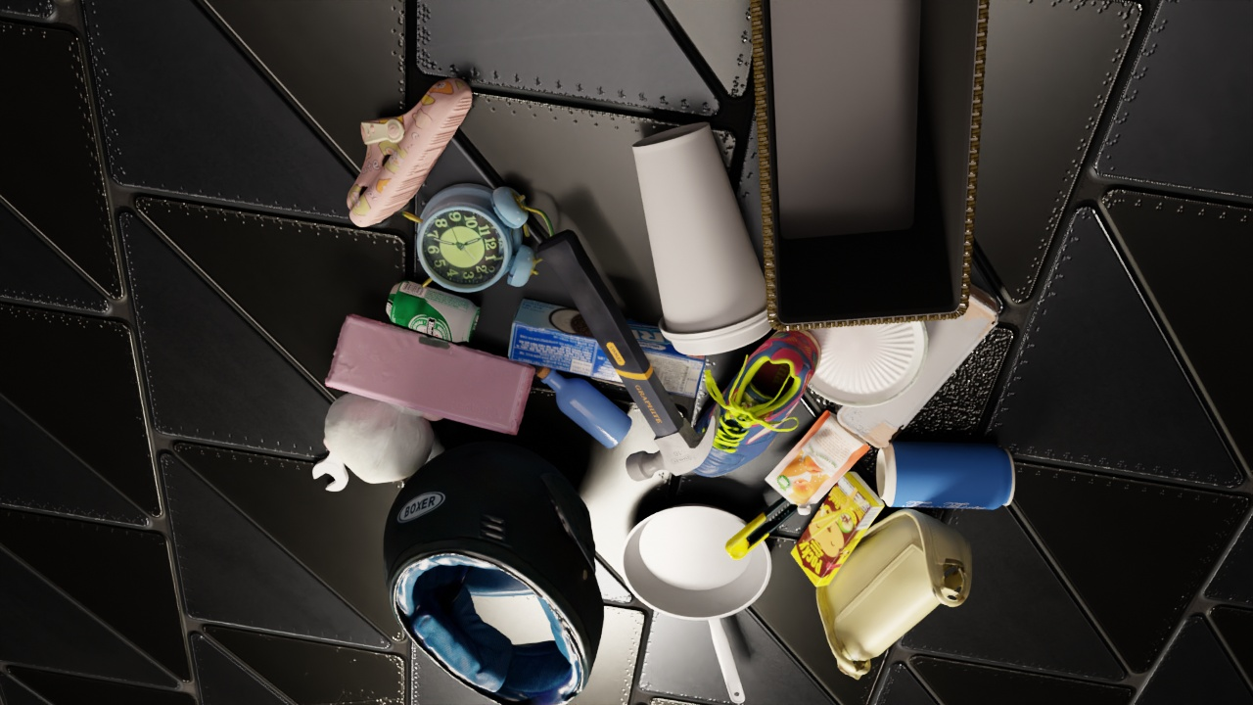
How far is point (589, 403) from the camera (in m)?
1.073
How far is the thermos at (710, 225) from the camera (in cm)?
94.4
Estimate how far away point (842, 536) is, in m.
1.137
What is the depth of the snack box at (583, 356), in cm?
105.1
